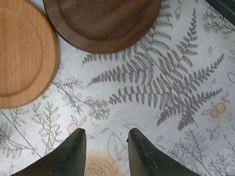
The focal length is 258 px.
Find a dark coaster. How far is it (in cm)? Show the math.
Location: (102, 2)
Edges: (44, 5), (160, 5)
Apparent size = 160 - 44 = 116 px
True size ≈ 8.7 cm
Distance from the camera = focal length * true size / apparent size = 258 * 8.7 / 116 = 19.3 cm
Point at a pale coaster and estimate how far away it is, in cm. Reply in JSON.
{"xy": [0, 48], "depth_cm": 19.8}
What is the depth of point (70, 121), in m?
0.218
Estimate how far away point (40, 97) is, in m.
0.213
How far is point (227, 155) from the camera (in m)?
0.225
